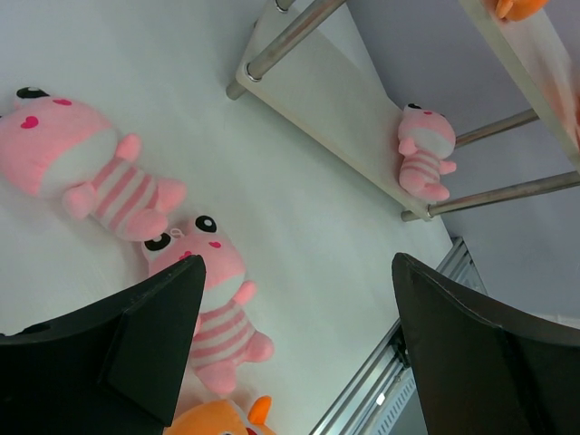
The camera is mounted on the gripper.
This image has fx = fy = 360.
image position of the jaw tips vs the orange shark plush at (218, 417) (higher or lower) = higher
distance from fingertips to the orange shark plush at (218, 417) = 31.4 centimeters
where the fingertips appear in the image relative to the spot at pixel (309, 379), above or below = above
